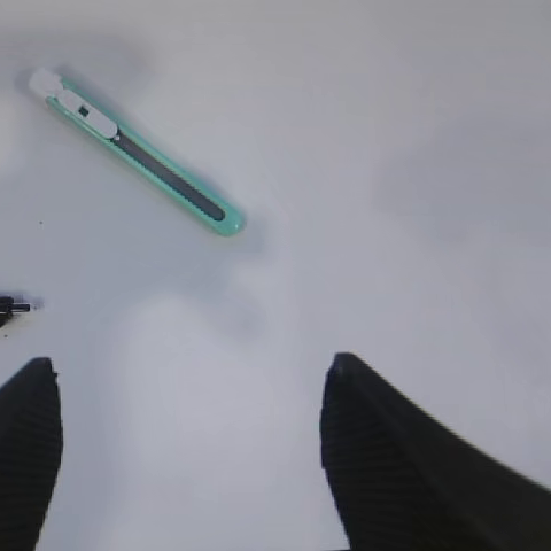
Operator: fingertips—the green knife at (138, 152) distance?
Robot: About 18.2 centimeters
